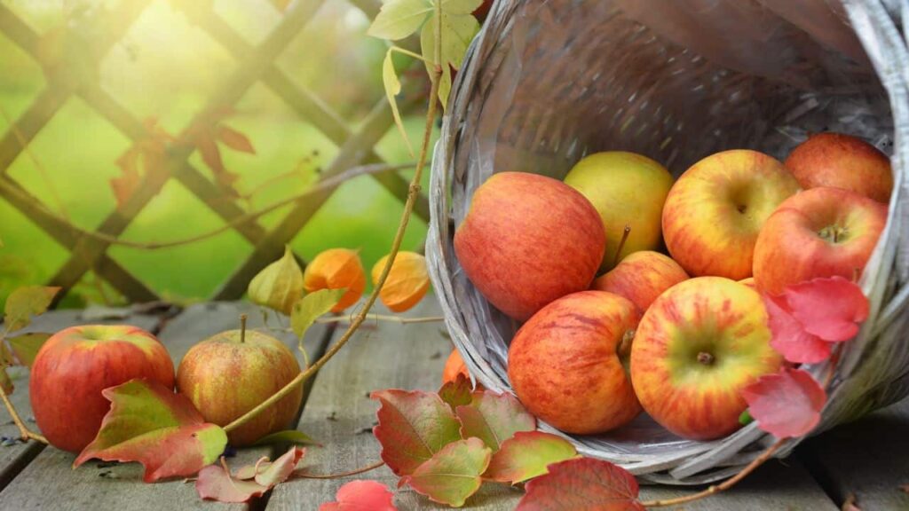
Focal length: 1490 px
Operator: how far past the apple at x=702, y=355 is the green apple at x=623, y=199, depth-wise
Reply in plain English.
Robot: Roughly 0.148 m farther from the camera.
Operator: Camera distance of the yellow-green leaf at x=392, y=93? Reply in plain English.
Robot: Approximately 0.773 m.
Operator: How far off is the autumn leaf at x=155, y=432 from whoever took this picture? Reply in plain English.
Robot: Looks like 0.723 m.
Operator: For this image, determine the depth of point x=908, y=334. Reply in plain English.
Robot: About 0.626 m from the camera.
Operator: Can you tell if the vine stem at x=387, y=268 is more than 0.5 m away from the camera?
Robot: yes
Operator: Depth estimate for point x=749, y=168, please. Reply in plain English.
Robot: Depth: 0.751 m.
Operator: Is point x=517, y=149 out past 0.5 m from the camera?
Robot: yes
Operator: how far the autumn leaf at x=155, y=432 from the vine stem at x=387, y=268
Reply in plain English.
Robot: Roughly 0.140 m.
